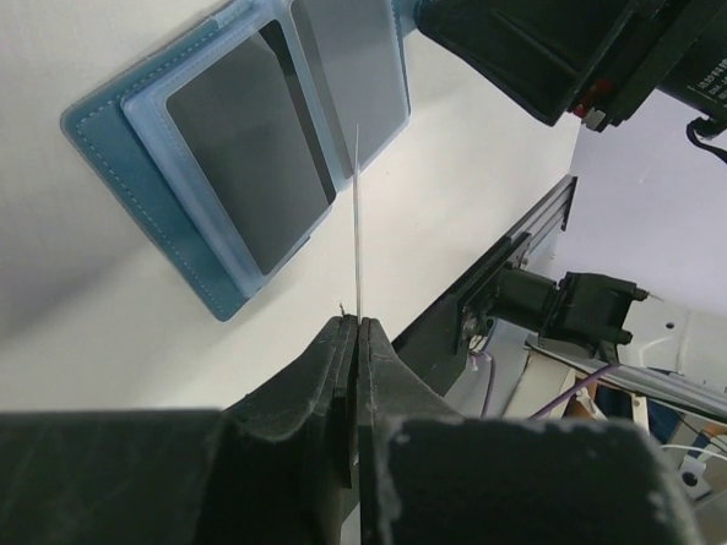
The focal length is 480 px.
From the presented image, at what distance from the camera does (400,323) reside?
14.57 inches

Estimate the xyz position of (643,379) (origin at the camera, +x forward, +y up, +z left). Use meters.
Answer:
(0.722, -0.164, -0.430)

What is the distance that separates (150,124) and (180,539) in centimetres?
13.8

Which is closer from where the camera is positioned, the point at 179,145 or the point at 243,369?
the point at 179,145

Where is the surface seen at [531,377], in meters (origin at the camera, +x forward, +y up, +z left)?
(0.957, -0.213, -0.339)

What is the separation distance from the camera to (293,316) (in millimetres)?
251

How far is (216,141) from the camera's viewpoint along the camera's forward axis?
0.163 meters

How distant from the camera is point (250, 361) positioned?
23.4 cm

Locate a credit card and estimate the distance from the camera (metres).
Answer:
(357,218), 0.268 metres

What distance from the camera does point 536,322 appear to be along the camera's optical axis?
0.511m

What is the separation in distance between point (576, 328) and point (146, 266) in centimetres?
41.4

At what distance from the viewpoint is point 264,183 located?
0.189m

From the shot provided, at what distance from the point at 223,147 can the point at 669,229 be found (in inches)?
28.80

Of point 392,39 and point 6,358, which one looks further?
point 392,39

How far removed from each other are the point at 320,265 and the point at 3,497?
0.737 ft

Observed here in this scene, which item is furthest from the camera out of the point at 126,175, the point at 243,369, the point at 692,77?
the point at 243,369

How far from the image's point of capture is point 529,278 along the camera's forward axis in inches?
20.60

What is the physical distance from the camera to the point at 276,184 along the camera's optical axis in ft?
0.636
